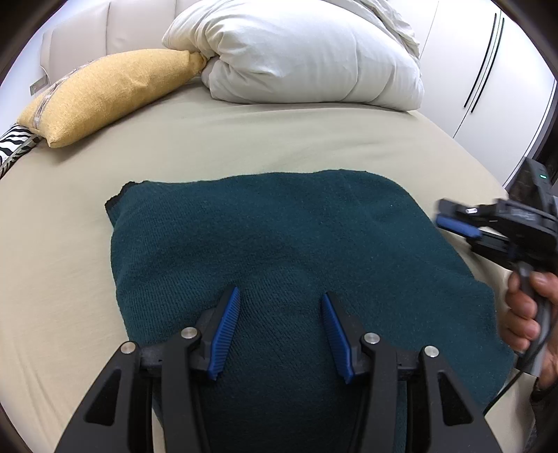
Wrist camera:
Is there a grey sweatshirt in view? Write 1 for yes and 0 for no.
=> 0
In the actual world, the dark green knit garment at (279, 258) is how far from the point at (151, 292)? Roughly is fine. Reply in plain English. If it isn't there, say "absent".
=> They're about 7 cm apart.
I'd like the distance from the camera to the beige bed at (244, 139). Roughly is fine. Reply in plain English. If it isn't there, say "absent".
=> It's about 21 cm away.
